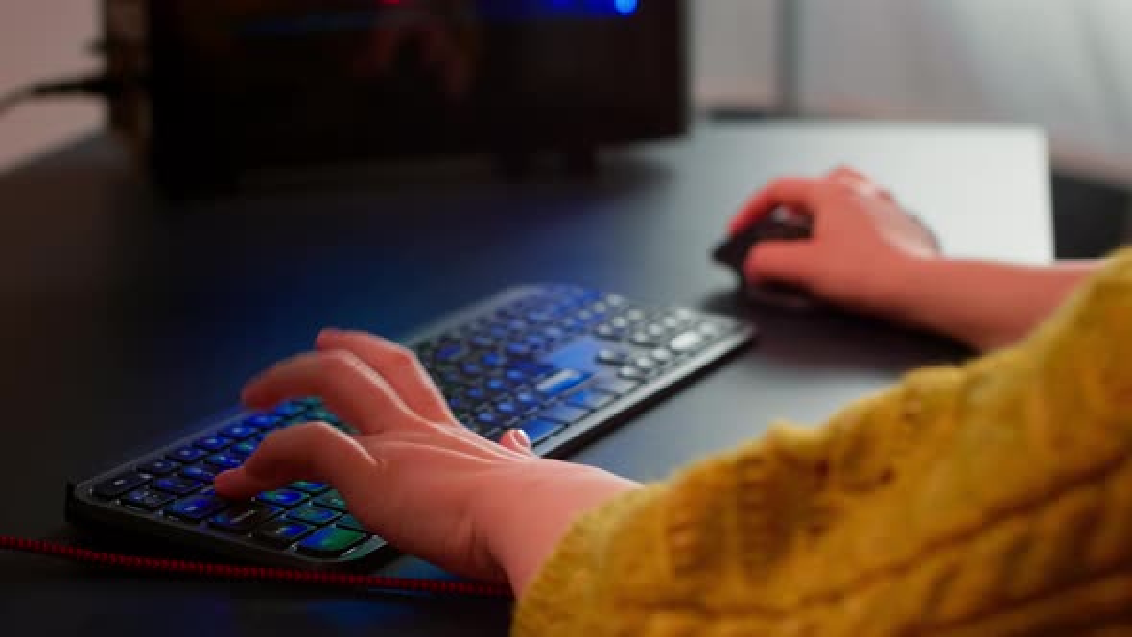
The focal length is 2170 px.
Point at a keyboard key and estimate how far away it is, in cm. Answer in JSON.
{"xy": [330, 542], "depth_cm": 78.5}
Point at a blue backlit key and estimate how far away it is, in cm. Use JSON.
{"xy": [242, 517], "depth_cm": 79.9}
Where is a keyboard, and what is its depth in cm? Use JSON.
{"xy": [488, 394], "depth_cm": 91.0}
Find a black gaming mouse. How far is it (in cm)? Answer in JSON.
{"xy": [764, 233], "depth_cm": 112.2}
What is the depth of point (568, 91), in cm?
140.1
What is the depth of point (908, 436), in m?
0.661
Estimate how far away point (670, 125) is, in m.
1.432
